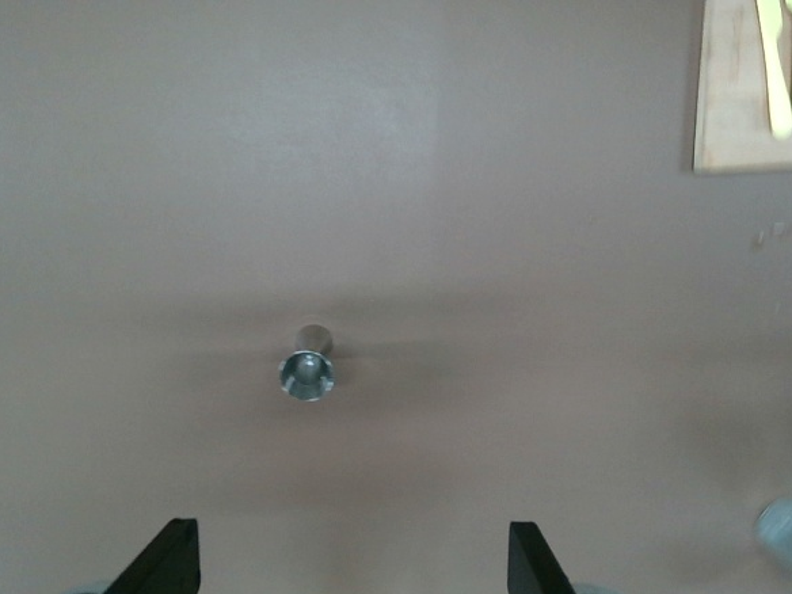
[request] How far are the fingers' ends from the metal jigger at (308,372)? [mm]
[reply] 334 millimetres.
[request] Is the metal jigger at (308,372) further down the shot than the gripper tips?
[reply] No.
